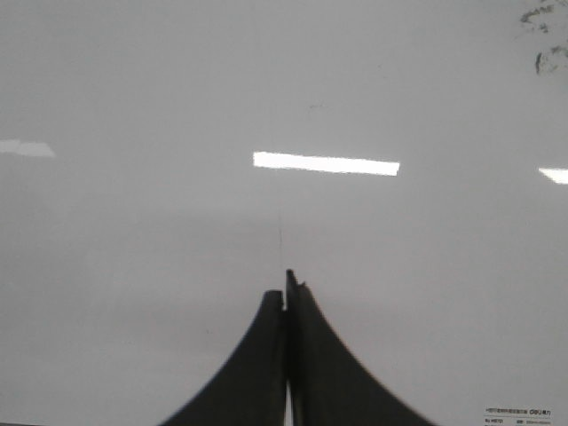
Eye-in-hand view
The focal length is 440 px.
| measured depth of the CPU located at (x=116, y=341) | not in the image |
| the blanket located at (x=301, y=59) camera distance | not visible |
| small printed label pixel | (x=516, y=414) |
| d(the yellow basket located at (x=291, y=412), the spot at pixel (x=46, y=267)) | not in this picture |
